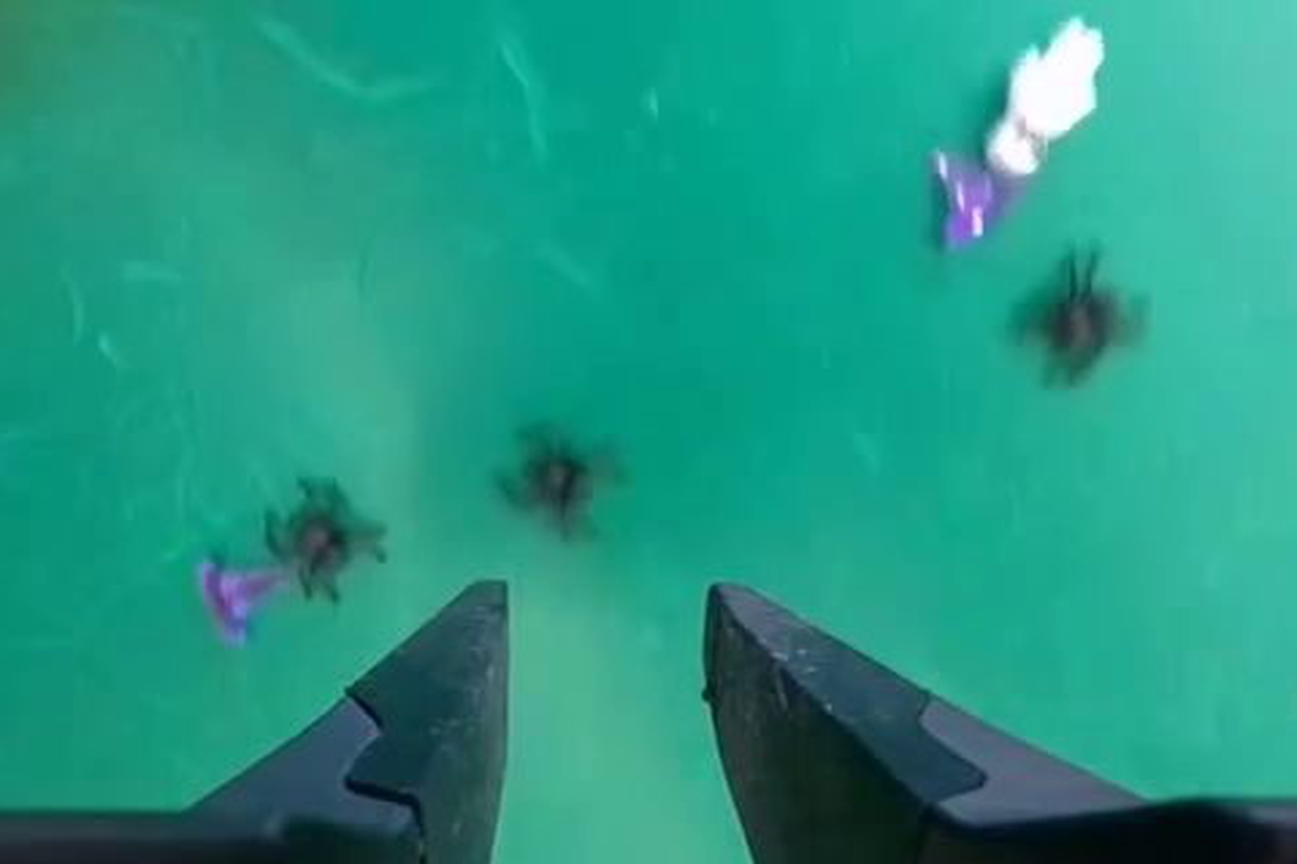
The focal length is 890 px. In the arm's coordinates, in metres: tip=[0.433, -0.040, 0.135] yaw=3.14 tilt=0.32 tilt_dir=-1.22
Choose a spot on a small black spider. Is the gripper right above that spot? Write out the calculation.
Small black spider: at (1087, 323)
Where the gripper would land: (640, 526)
Gap right in the image ≈ 0.116 m
Gap up in the image ≈ 0.055 m
Image right, in the arm's axes = (cos(yaw), sin(yaw)) = (cos(3.14), sin(3.14)) = (-1.000, 0.002)
Image up, in the arm's axes = (-sin(yaw), cos(yaw)) = (-0.002, -1.000)
Move = gap right × image right + gap up × image up = 0.116 × (-1.000, 0.002) + 0.055 × (-0.002, -1.000) = (-0.116, -0.055) m
Target = tip + move = (0.433, -0.040) + (-0.116, -0.055) = (0.317, -0.095) m
Distance to move = √((-0.116)² + (-0.055)²) = 0.128 m
Lined up (within 0.02 m)? 0.128 ≥ 0.02, so no
